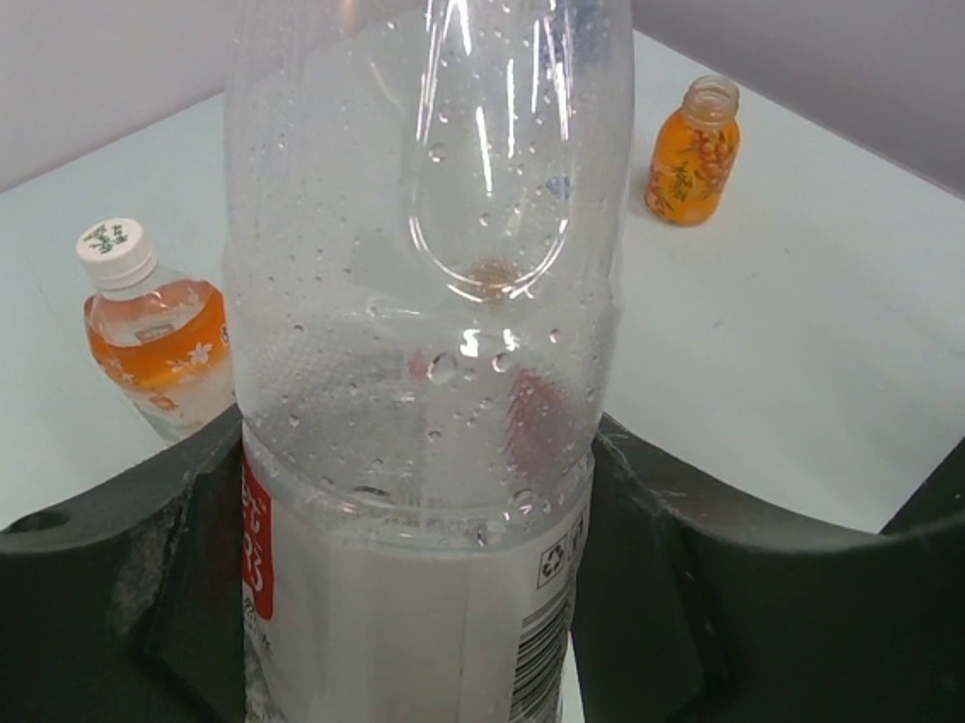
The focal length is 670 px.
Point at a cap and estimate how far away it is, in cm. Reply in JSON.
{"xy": [118, 256], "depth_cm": 28.2}
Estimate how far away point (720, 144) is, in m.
0.511
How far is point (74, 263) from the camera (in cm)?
58.9
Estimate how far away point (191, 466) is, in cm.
9.8
